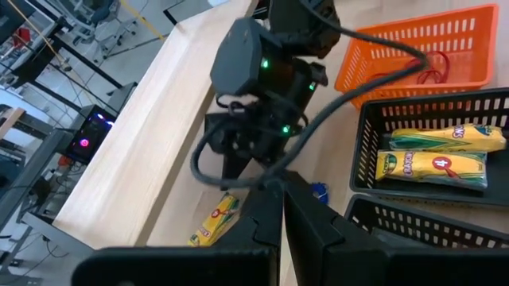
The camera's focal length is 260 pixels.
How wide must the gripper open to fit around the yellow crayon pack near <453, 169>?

about 29 mm

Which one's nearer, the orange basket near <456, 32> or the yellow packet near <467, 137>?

the yellow packet

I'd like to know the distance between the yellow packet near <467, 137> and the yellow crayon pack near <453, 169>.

about 35 mm

